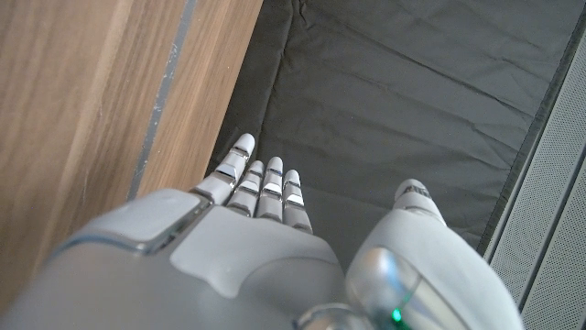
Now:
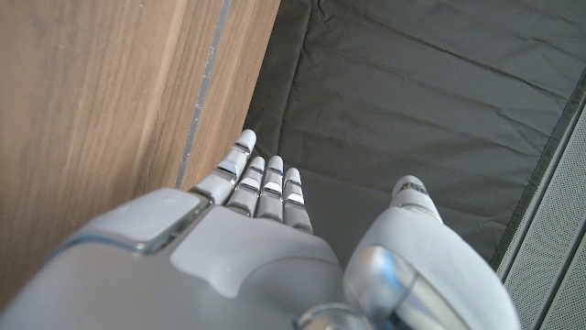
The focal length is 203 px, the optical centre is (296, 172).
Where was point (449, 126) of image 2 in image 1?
[427, 138]
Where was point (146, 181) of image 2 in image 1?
[84, 194]
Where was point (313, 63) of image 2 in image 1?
[294, 70]
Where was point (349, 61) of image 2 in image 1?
[330, 70]
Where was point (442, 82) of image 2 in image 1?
[421, 96]
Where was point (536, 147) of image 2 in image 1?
[506, 161]
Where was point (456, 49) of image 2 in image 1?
[433, 64]
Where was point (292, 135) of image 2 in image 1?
[272, 142]
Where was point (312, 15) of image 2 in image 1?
[294, 21]
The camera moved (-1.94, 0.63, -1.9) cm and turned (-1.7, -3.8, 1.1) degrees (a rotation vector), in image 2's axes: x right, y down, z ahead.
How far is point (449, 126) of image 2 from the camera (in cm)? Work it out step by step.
Match in image 1: (427, 138)
Lens distortion: small
Corrected for the turn = (427, 138) rotated by (1.7, 3.8, -1.1) degrees = (447, 127)
Disparity in x = 447 − 449 = -2 px, too small to triangulate
Depth ≈ 56.6 cm
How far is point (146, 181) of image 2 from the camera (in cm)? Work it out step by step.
Match in image 1: (84, 194)
Lens distortion: small
Corrected for the turn = (84, 194) rotated by (1.7, 3.8, -1.1) degrees = (111, 190)
Disparity in x = 111 − 146 = -35 px
Pixels from centre = 111 − 296 = -185 px
Depth = (focal length × move right − pixels from centre × move ahead) ÷ disparity = (203 × (-1.94) − (-185) × (-1.9)) ÷ (-35) = (-393.82 − 351.5) ÷ (-35) = -745.32 ÷ (-35) = 21.3 cm
